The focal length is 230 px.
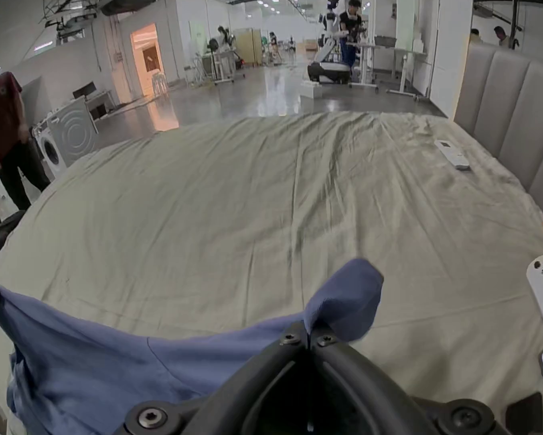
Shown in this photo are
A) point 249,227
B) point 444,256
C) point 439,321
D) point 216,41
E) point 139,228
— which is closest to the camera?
point 439,321

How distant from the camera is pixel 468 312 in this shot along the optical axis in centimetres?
20.5

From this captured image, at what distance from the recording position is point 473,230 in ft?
0.965

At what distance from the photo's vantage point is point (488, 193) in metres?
0.347

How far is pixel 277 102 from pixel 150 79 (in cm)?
562.3

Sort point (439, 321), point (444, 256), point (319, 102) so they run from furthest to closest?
point (319, 102) → point (444, 256) → point (439, 321)

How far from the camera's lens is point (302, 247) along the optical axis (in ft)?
1.115

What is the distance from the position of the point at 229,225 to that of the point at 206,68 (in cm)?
691.5

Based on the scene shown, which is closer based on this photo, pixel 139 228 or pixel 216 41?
pixel 139 228

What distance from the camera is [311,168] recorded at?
49.7 centimetres

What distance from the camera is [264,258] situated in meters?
0.337

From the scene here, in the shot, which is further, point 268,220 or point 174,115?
point 174,115

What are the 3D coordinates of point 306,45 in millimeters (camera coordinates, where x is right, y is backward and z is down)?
(798, -5415, -5020)

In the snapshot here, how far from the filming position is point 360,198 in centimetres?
40.1

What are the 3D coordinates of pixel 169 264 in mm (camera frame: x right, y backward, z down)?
(-172, -355, 76)

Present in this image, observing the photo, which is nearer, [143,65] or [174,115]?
[174,115]

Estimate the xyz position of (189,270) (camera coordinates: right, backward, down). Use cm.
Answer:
(-13.1, -34.1, 8.1)

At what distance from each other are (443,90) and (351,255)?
9.617 ft

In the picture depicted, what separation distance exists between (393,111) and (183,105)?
352.8 cm

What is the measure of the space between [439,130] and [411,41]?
3.025 m

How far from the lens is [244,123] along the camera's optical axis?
0.786m

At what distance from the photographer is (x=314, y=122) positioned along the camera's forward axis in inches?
28.09

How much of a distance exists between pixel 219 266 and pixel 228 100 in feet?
11.927
